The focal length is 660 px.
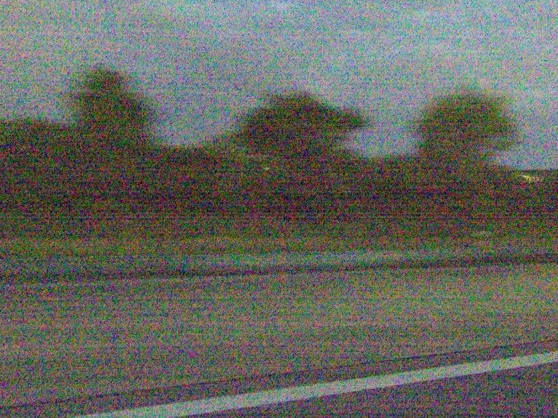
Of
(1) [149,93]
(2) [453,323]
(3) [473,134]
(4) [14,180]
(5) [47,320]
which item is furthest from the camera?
(3) [473,134]

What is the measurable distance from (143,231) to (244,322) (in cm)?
2399

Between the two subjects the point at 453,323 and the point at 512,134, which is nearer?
the point at 453,323

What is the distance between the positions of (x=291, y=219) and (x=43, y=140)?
11814 mm

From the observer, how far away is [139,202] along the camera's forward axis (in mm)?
31631

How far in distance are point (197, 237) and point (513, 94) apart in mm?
19714

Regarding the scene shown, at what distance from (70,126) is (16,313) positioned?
26247mm

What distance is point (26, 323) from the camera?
196 inches

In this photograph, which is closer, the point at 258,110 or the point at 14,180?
the point at 14,180

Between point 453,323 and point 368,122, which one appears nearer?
point 453,323

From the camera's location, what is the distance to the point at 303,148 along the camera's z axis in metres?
32.7

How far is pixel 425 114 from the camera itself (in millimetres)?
38024

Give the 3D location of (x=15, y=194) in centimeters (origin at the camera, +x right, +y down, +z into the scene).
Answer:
(-1053, -54, 2762)

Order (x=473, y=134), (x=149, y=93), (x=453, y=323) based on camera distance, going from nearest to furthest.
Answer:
(x=453, y=323), (x=149, y=93), (x=473, y=134)

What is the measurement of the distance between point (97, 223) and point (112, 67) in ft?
21.1

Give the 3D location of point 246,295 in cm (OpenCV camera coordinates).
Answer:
(-27, 72, 575)

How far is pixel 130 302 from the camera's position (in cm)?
531

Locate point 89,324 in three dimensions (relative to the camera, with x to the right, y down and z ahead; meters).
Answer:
(-1.43, 0.85, 5.20)

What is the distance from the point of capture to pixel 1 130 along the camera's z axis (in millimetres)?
26943

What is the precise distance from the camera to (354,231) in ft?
106

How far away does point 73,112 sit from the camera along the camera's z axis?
1134 inches

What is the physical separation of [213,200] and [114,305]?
25.3m

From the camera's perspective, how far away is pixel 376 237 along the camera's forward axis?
3226cm
